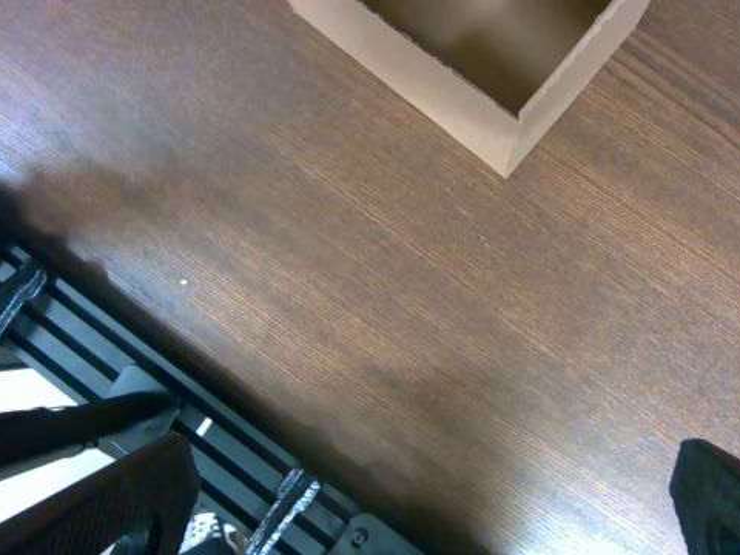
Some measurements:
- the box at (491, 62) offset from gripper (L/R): 3.5 centimetres right
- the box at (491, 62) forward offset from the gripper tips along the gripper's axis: 29.7 centimetres
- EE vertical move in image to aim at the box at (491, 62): Up
